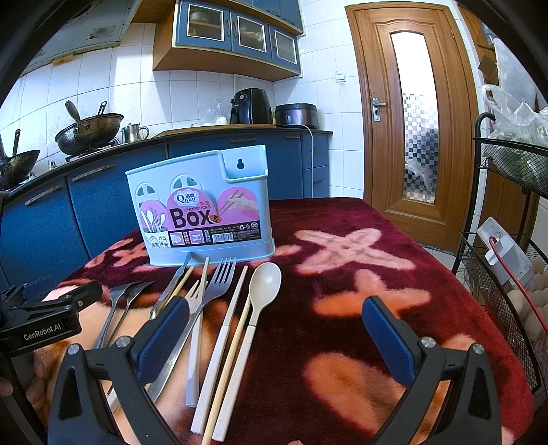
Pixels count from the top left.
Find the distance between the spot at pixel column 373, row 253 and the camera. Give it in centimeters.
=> 24.7
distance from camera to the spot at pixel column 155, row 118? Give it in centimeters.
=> 93.5
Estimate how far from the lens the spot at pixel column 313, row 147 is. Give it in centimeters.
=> 132.8
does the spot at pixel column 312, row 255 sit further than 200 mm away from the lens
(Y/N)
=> Y.
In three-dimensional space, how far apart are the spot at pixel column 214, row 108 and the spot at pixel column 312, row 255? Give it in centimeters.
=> 116.4
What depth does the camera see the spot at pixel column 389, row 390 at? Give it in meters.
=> 0.087
